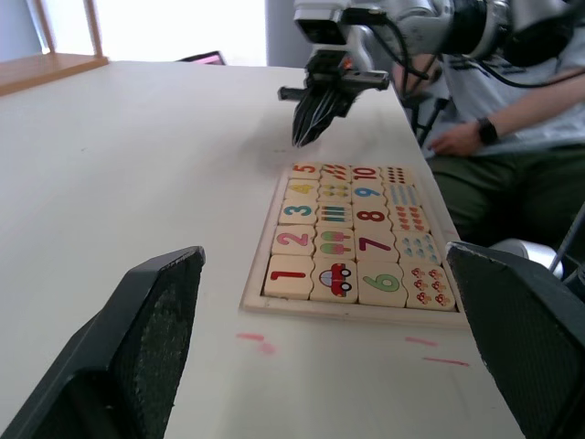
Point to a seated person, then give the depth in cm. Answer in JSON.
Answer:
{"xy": [512, 137], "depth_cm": 90.8}

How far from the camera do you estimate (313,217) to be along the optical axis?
0.920ft

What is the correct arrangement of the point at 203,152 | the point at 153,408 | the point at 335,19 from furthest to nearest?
1. the point at 203,152
2. the point at 335,19
3. the point at 153,408

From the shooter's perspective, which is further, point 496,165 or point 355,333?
point 496,165

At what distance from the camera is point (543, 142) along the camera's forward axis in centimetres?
90.4

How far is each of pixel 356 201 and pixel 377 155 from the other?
111 millimetres

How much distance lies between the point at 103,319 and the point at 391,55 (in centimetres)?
38.8

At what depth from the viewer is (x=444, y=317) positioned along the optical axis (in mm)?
202

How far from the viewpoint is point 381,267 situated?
23.1cm

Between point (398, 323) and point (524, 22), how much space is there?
320mm

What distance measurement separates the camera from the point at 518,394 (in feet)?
0.23

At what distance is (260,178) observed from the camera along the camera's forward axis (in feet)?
1.11

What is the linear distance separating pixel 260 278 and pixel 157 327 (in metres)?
0.16

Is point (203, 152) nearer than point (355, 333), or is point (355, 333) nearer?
point (355, 333)

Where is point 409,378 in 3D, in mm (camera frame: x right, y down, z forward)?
(57, 77, 172)

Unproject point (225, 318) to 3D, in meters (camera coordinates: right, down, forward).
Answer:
(-0.037, 0.055, 0.199)

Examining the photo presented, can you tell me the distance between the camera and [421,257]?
241 mm

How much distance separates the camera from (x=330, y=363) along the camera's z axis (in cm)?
17.8
